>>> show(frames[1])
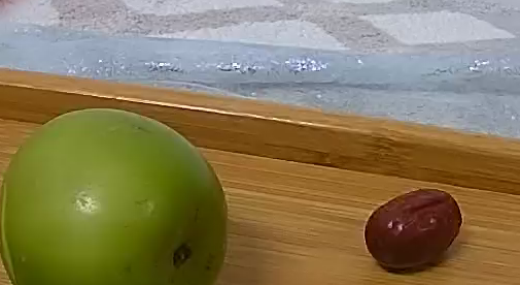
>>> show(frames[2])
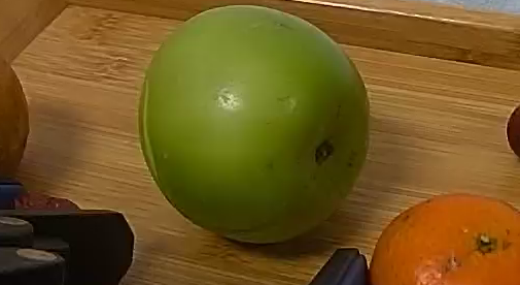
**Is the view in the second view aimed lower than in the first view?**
yes

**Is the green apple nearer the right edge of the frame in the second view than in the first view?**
yes

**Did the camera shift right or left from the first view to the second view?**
left

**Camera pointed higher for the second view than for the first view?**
no

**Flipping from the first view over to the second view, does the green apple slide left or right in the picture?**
right

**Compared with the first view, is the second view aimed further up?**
no

